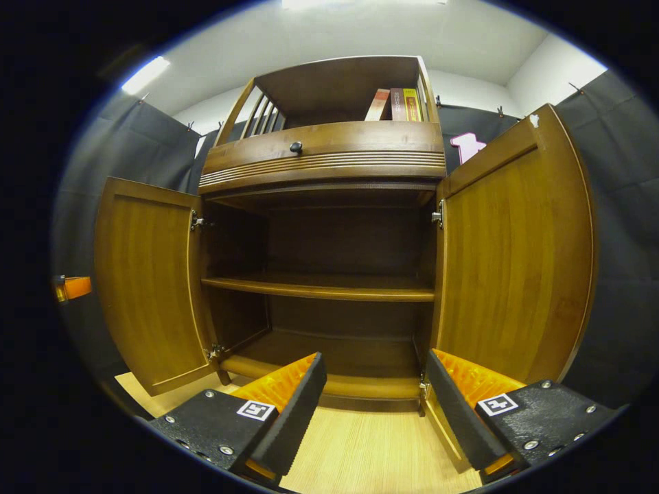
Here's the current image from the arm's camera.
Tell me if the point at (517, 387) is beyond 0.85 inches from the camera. Yes
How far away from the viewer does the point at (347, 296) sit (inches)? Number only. 15.3
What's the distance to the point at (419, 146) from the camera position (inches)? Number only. 14.4
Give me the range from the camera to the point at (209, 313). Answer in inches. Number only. 20.1
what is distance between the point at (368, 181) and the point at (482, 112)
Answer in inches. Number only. 47.1
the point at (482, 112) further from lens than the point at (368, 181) Yes
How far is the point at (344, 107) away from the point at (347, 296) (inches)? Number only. 37.3
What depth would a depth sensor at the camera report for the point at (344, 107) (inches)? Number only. 32.6
